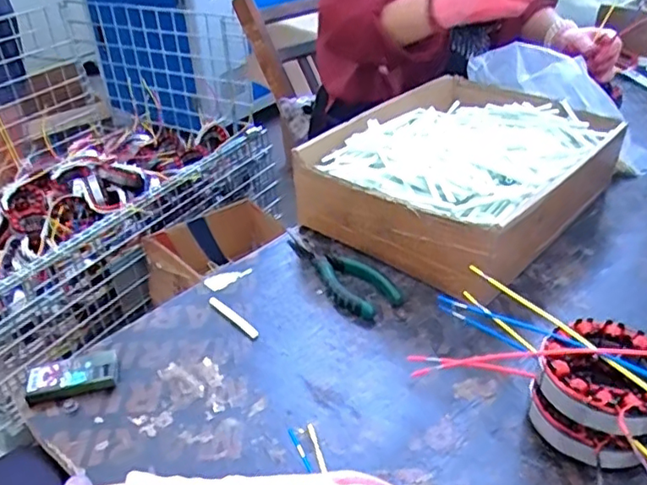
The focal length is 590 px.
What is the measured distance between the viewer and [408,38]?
2.762 feet

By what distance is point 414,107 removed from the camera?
29.00 inches

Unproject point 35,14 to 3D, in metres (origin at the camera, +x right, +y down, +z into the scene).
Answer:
(-0.711, -0.564, 1.459)

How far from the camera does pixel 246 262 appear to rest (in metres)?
0.60

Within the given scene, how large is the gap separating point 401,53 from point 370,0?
0.10 metres

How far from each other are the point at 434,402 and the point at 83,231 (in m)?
0.81

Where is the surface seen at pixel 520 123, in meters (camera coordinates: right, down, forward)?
(0.229, -0.138, 0.684)

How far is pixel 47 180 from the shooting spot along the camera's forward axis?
1297mm

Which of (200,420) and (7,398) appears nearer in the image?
(200,420)

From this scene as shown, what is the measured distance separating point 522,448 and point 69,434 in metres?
0.33

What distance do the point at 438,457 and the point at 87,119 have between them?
1.76 m

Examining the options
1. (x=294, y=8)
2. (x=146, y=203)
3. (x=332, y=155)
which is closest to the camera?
(x=332, y=155)

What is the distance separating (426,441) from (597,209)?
1.305ft

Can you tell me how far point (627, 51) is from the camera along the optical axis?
109.5 cm

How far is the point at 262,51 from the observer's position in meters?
1.22

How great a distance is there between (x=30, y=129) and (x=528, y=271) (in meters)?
1.66

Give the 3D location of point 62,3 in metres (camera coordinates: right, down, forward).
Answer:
(-0.670, -0.613, 1.513)

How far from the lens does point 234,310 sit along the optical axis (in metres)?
0.55

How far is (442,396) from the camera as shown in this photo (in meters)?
0.46

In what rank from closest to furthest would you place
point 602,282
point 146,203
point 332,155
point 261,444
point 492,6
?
point 261,444, point 602,282, point 332,155, point 492,6, point 146,203

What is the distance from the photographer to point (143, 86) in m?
1.51

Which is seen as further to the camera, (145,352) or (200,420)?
(145,352)

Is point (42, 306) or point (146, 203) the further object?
point (146, 203)
